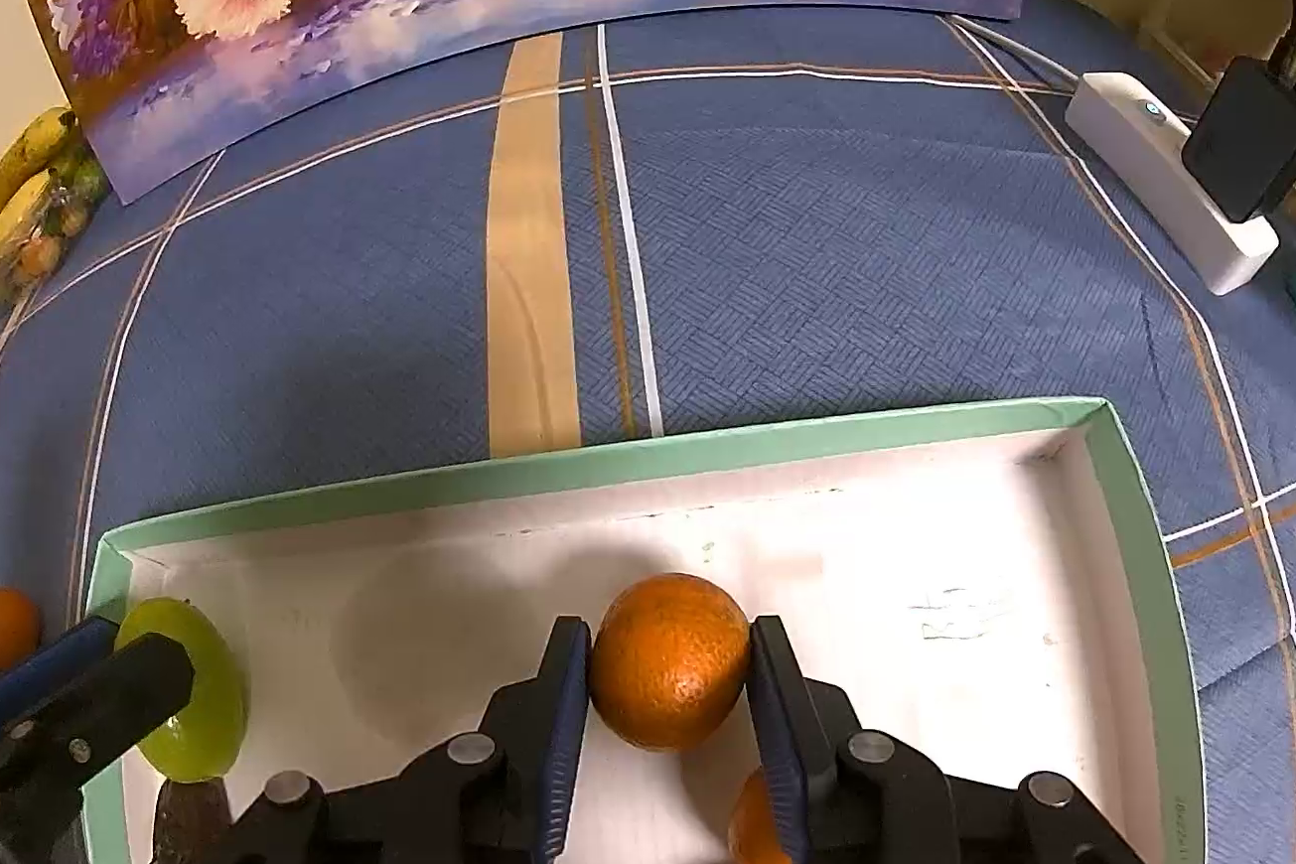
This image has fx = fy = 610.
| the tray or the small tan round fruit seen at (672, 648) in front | the small tan round fruit |
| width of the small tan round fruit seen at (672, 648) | 28mm |
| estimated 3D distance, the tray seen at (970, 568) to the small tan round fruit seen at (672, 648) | 81mm |
